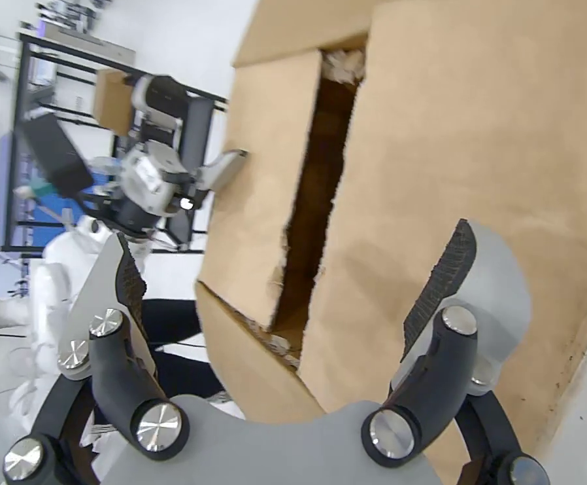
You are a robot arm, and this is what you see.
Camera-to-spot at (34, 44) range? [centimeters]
94.8
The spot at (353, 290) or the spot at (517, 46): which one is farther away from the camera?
spot at (353, 290)
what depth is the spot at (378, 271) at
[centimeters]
18.2
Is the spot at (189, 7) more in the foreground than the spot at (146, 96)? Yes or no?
No
